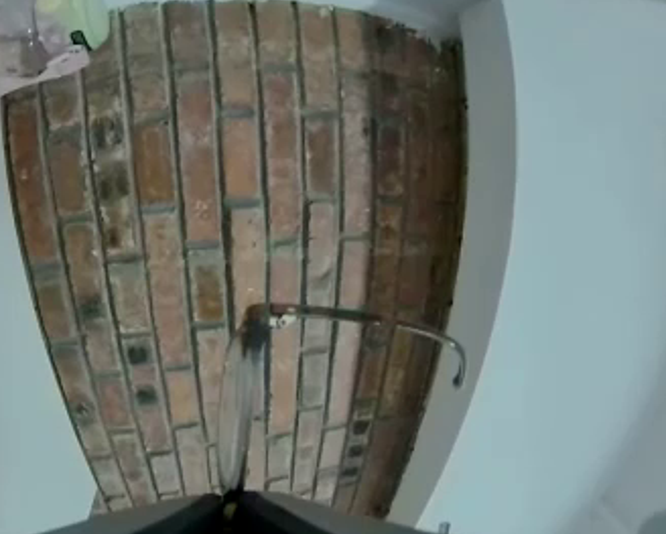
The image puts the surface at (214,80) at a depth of 39.6 centimetres.
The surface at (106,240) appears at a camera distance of 35.3 centimetres.
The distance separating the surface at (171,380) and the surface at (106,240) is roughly 24.4 centimetres.
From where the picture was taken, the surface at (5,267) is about 25.7 centimetres away.
